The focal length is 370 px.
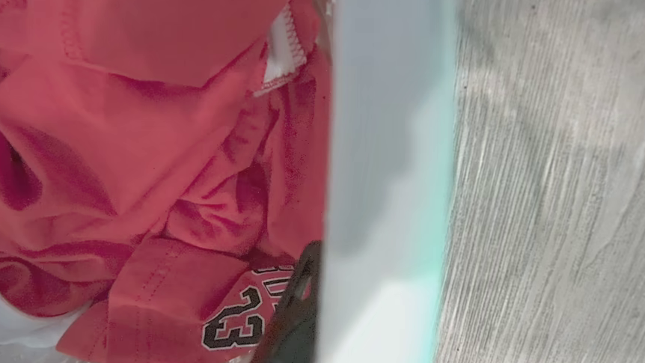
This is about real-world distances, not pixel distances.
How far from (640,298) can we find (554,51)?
132mm

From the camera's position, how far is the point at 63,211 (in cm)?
16.1

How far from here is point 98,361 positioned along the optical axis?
0.614 ft

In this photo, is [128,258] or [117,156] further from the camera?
[128,258]

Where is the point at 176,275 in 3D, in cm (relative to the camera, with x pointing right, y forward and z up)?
(-6.9, 17.4, -4.4)

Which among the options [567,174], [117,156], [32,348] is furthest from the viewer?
[32,348]

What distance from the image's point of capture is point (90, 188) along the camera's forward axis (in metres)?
0.161

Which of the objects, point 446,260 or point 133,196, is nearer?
point 133,196

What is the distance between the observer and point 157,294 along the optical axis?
170mm

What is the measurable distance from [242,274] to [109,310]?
6.2 centimetres

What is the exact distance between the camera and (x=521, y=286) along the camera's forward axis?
18.9cm

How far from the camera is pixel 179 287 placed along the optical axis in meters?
0.173

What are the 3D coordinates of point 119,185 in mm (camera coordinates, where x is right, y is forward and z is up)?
(-87, 158, -2)

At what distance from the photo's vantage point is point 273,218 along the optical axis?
0.174 metres

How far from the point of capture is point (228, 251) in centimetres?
18.1

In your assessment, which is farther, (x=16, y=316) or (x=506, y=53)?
(x=16, y=316)

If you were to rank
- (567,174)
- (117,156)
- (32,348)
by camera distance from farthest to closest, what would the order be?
(32,348) > (567,174) > (117,156)

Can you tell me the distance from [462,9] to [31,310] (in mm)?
259

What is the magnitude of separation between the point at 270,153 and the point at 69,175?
0.284 feet

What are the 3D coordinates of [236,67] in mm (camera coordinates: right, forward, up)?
(-32, 138, 42)

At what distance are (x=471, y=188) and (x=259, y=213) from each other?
0.347ft

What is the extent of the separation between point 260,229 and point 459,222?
10.1cm

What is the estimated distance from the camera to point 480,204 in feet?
0.601
